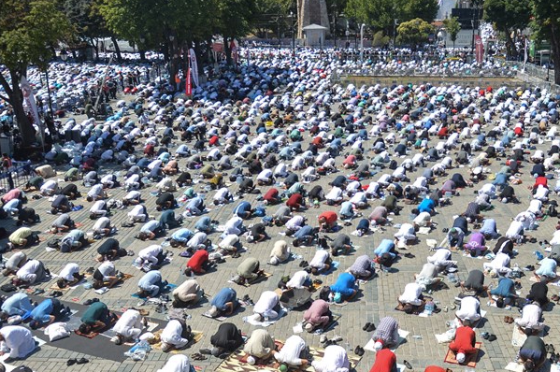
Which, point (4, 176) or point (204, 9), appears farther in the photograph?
point (204, 9)

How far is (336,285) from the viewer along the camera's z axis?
16.0m

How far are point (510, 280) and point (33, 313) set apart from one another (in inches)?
488

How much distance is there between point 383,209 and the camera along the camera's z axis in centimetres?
2155

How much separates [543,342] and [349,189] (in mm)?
12218

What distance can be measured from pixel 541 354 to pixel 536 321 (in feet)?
4.90

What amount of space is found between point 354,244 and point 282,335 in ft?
19.8

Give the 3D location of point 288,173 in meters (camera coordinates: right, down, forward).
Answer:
(0.41, -0.57, 27.44)

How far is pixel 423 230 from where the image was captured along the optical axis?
20.6m

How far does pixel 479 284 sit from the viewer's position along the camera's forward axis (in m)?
15.7

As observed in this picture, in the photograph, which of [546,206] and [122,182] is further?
[122,182]

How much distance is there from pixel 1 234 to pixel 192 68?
23695 millimetres

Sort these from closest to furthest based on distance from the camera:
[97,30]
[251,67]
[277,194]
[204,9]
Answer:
[277,194] → [204,9] → [251,67] → [97,30]

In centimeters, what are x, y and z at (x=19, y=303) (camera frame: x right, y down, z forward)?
(-666, 302, 1587)

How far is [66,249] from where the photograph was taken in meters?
20.3

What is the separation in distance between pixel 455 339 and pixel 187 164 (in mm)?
19422

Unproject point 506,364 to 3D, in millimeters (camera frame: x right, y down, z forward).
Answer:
(4976, 3941, 12750)

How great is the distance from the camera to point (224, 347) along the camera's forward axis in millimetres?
13807

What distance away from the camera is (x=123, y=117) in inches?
1648

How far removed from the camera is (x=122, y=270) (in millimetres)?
18808

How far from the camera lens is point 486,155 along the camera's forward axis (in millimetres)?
28934

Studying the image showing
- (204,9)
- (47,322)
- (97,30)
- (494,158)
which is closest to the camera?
(47,322)

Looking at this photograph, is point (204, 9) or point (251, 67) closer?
point (204, 9)
